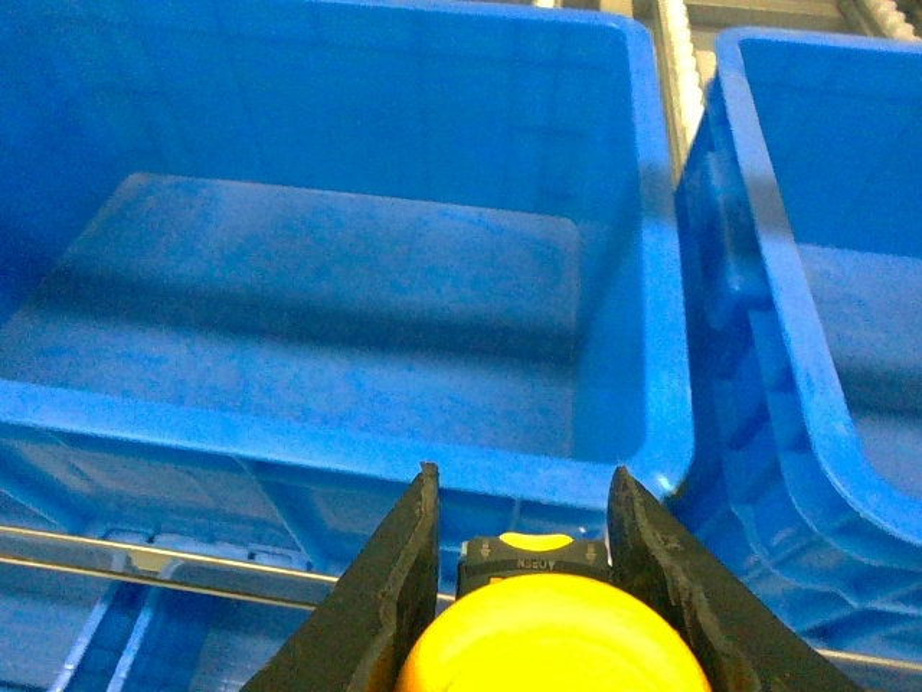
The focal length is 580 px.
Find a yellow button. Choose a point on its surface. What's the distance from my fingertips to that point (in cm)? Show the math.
Where the fingertips would meet: at (524, 487), depth ≈ 10.1 cm
Yellow button: at (540, 646), depth ≈ 6.4 cm
Ahead = object depth − fingertip depth = 6.4 − 10.1 = -3.7 cm
Right of the fingertips ≈ -0.1 cm
Down from the fingertips ≈ 1.0 cm
Total distance = √(ahead² + right² + down²) = √((-3.7)² + (-0.1)² + 1.0²) = 3.8 cm
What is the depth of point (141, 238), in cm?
46.8
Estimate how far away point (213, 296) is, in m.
0.438
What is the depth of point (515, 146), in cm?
44.1
